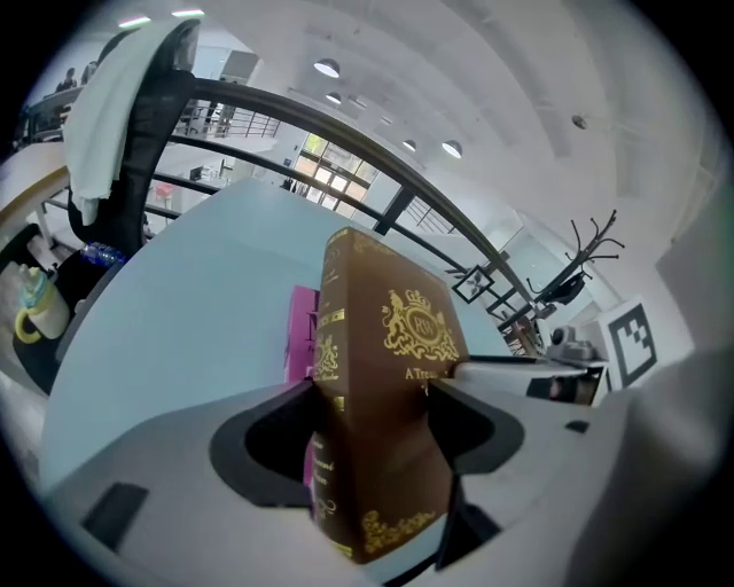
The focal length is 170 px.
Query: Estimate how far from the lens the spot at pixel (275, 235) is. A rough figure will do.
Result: 31 cm
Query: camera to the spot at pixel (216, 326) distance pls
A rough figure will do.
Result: 15 cm
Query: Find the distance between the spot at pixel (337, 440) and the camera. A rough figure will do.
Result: 8 cm
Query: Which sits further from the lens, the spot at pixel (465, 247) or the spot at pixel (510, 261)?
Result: the spot at pixel (510, 261)
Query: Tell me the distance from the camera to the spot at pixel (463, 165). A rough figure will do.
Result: 389 cm
